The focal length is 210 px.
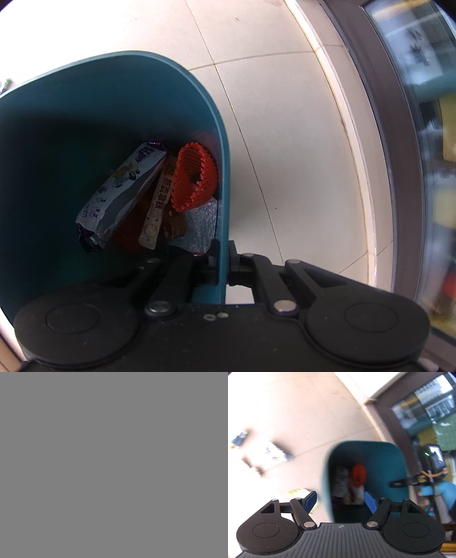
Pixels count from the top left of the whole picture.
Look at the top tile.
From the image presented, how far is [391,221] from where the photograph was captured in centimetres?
43.7

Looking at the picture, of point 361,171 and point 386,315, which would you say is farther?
point 361,171

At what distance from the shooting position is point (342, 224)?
414 millimetres

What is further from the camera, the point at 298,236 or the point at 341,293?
the point at 298,236

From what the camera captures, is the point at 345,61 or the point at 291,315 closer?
the point at 291,315

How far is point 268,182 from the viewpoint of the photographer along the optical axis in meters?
0.358

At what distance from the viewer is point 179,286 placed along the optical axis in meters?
0.073

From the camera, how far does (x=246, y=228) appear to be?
0.357 m

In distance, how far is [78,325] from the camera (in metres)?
0.041

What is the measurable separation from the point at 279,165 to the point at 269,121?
75 mm

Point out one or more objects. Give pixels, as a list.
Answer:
- bin (222, 161)

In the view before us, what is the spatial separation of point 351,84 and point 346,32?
12.4 cm

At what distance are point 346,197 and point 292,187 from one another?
0.454ft

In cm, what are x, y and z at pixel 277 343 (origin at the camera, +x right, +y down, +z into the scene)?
(1.2, 3.6, 4.5)

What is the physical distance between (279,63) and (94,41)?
33.7 cm

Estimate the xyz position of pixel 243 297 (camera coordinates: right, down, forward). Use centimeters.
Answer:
(2.6, 17.9, 37.3)

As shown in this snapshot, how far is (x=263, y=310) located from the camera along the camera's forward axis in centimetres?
6.0

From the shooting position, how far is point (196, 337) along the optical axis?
0.155ft
